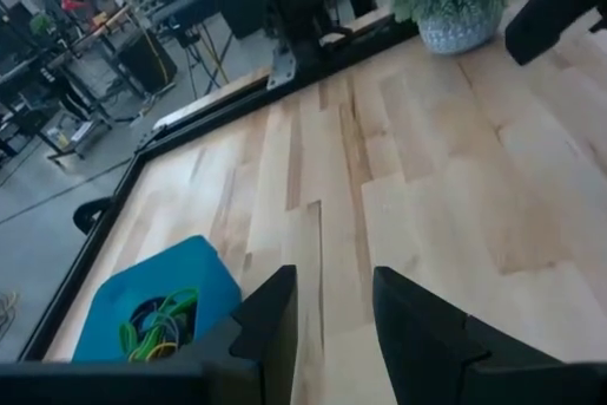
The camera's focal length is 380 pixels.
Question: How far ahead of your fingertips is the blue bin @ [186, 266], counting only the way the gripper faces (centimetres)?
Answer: About 21.7 centimetres

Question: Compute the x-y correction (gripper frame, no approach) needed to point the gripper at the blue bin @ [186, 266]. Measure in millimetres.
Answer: 116 millimetres to the left, 107 millimetres down

